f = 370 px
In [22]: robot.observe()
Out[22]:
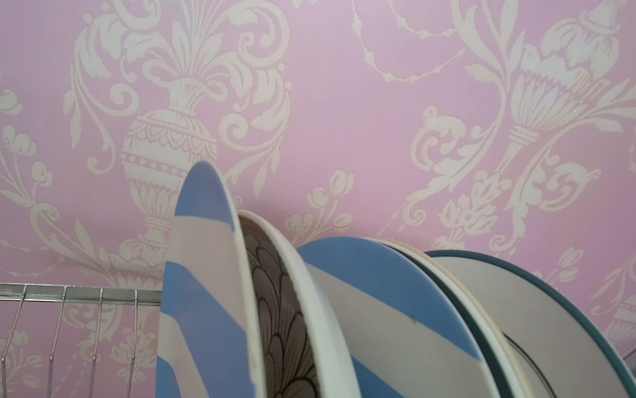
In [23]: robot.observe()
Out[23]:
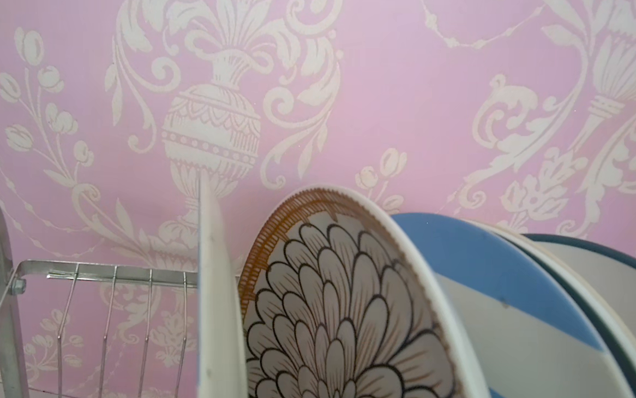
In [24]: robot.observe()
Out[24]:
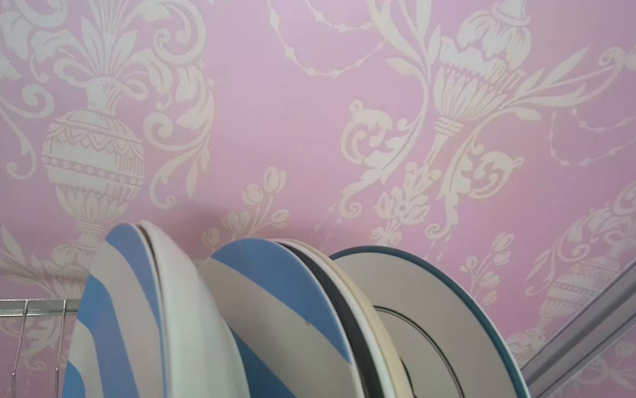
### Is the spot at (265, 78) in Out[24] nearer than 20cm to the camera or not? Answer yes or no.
no

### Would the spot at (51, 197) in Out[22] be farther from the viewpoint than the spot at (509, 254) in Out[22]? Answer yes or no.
no

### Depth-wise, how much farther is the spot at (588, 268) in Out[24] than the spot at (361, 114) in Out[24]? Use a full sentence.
The front-to-back separation from the spot at (361, 114) in Out[24] back to the spot at (588, 268) in Out[24] is 16cm.

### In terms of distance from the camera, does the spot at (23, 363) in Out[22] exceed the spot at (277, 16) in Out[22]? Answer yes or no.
yes

